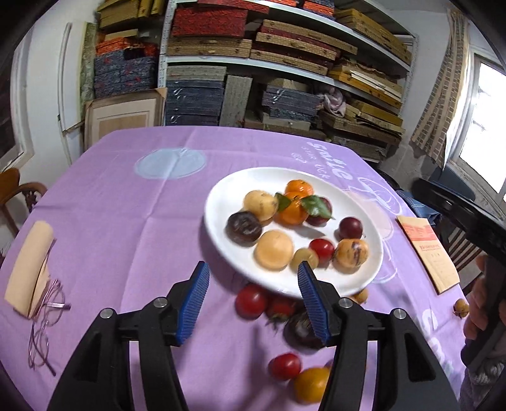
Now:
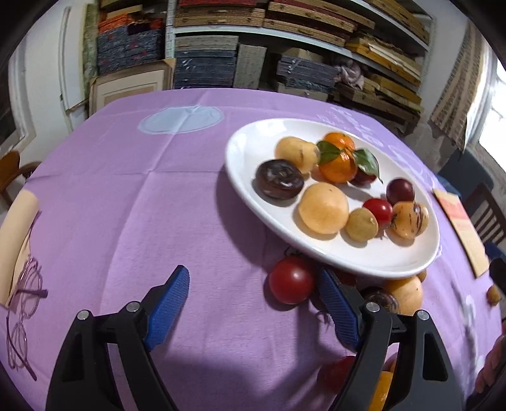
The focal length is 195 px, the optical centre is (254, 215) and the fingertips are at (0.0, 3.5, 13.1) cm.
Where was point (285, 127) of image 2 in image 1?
[255, 177]
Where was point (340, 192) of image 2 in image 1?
[288, 236]
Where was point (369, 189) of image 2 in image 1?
[324, 227]
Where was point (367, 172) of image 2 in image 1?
[316, 215]
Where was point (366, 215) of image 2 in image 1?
[306, 254]
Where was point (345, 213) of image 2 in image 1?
[290, 253]
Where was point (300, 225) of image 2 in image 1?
[256, 262]
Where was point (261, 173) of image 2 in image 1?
[230, 223]
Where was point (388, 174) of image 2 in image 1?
[343, 212]
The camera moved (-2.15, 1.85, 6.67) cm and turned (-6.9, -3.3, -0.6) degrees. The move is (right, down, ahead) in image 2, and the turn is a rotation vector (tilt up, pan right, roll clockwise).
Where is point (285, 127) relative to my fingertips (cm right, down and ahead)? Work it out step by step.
Match in image 1: (255, 177)
Lens distortion: too large to triangulate
Estimated depth ≈ 25.4 cm
Right of the camera ≈ 4.4 cm
Down from the camera ≈ -12.5 cm
Offset = (right, down, depth) - fingertips = (4.4, -12.5, 25.4) - (0.0, 3.5, 13.1) = (4.4, -16.0, 12.3) cm
Between the fingers? no
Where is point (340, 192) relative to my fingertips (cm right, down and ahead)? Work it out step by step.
Match in image 1: (288, 236)
Lens distortion: too large to triangulate
Estimated depth ≈ 14.7 cm
Right of the camera ≈ 7.0 cm
Down from the camera ≈ -1.9 cm
Offset = (right, down, depth) - fingertips = (7.0, -1.9, 14.7) - (0.0, 3.5, 13.1) = (7.0, -5.4, 1.6) cm
Between the fingers? no
